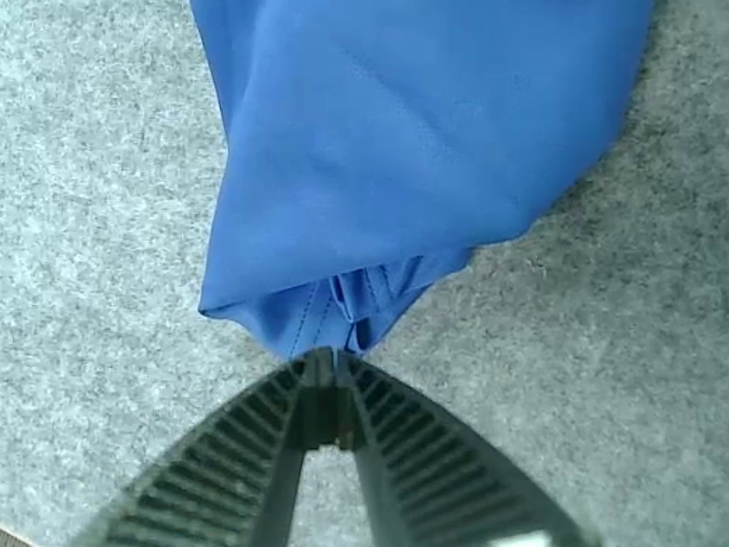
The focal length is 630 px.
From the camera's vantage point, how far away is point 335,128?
181mm

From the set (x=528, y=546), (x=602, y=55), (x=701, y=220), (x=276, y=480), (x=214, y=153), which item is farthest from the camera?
(x=214, y=153)

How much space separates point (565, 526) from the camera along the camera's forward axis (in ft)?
0.269

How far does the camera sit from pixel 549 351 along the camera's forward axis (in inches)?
8.80

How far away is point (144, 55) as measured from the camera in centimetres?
25.0

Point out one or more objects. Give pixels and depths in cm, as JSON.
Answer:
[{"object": "blue shirt", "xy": [416, 101], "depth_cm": 17.1}]

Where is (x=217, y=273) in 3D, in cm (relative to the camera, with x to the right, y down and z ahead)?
(-5.0, 0.0, 21.4)

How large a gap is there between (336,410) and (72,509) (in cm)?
19.8

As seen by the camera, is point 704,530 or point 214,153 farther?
point 214,153

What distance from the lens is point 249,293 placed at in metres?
0.215

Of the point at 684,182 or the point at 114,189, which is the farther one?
the point at 114,189

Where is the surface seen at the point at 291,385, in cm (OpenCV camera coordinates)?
(-1.4, 2.2, 12.4)

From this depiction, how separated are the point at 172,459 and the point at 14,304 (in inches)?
8.13

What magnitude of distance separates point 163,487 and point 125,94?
0.200 metres

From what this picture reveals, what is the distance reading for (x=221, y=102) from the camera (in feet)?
0.729

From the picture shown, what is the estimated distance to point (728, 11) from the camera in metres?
0.205

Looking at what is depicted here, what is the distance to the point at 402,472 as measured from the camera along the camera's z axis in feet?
0.319

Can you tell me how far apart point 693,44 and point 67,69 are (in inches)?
9.28
